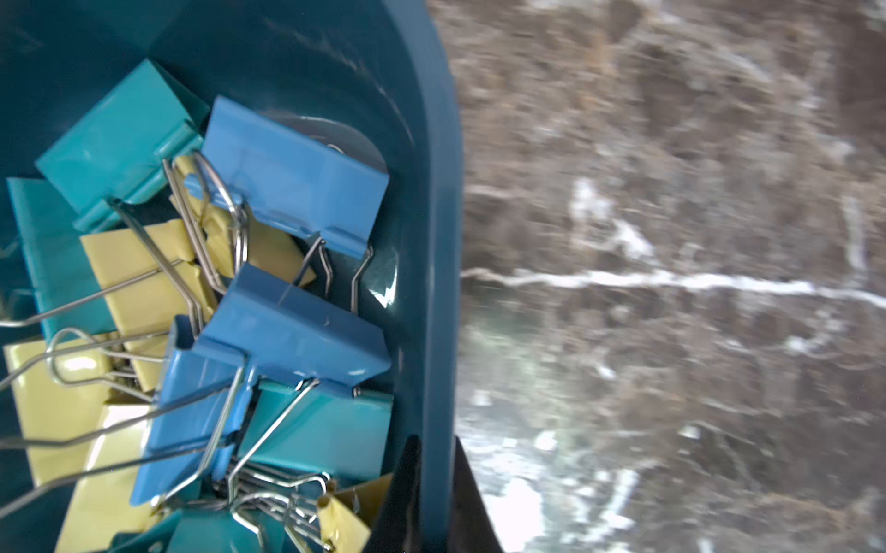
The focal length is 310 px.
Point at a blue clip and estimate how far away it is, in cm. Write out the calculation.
Position in the image: (309, 191)
Edge pixels: (267, 223), (308, 138)
Size in pixels = sqrt((308 - 267)**2 + (223 - 138)**2) = 94 px
True size ~ 2.9 cm
Depth = focal length * true size / size in pixels = 310 * 2.9 / 94 = 9.6 cm
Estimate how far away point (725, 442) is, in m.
0.149
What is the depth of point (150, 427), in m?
0.098
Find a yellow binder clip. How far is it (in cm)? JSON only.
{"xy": [143, 306], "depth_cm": 10.4}
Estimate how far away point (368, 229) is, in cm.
10.8
